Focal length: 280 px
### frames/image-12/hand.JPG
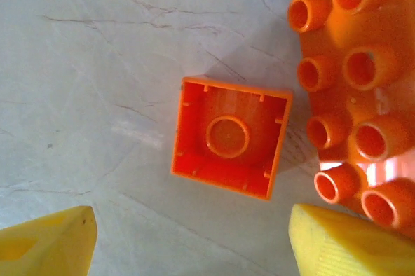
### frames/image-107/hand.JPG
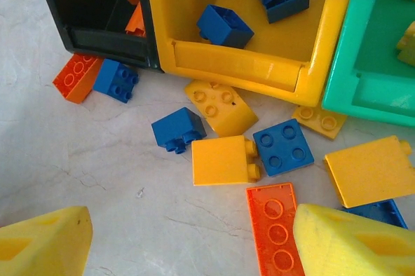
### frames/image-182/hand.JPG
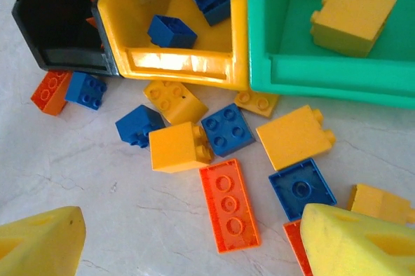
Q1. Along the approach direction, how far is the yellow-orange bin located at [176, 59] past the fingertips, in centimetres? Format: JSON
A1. {"value_cm": 14.9}

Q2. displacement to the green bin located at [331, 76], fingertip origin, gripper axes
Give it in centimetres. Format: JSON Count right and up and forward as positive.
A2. {"right_cm": 8.9, "up_cm": 1.9, "forward_cm": 9.8}

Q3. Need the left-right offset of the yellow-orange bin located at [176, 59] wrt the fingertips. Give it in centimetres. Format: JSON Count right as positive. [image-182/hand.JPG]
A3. {"right_cm": -1.0}

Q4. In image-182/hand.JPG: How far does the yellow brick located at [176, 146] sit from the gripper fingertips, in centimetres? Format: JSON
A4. {"value_cm": 12.3}

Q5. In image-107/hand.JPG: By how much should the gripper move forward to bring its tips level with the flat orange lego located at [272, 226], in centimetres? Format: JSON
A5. {"value_cm": 6.4}

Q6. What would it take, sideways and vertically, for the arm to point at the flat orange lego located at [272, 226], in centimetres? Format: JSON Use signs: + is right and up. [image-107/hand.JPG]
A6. {"right_cm": 5.5, "up_cm": -7.4}

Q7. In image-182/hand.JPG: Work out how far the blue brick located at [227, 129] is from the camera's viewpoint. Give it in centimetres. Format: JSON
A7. {"value_cm": 21.5}

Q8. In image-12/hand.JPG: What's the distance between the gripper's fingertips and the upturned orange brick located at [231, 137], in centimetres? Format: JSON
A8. {"value_cm": 3.3}

